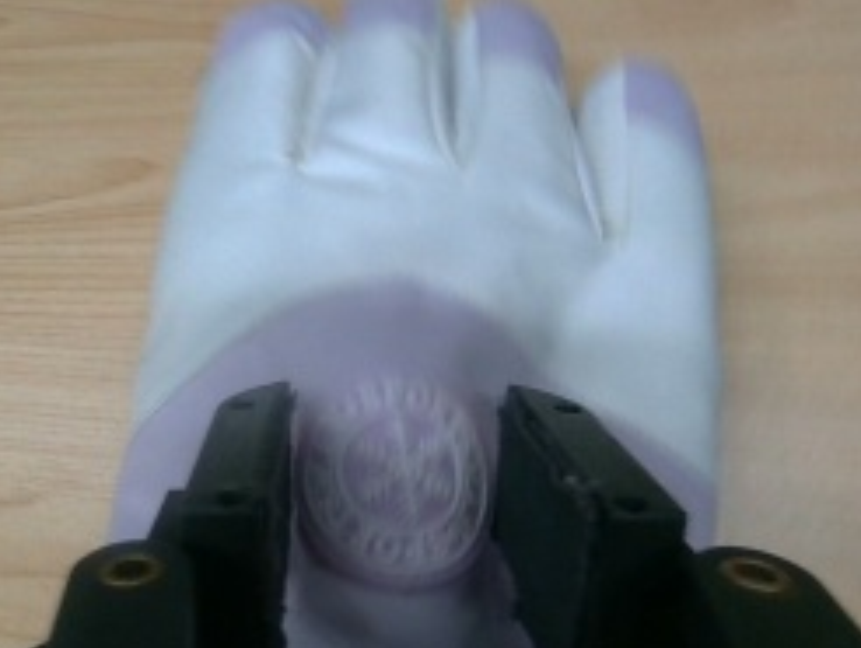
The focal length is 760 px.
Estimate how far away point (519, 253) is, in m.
0.13
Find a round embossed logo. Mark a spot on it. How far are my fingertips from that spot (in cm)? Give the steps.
Where the fingertips would meet: pixel (381, 460), depth ≈ 11.2 cm
Round embossed logo: pixel (390, 460), depth ≈ 10.3 cm
Forward = object depth - fingertip depth = 10.3 - 11.2 = -0.9 cm
Right of the fingertips ≈ 0.1 cm
Down from the fingertips ≈ -0.1 cm
Straight-line distance = √(forward² + right² + down²) = √((-0.9)² + 0.1² + (-0.1)²) = 0.9 cm
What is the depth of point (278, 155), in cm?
15.1
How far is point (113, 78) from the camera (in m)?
0.22
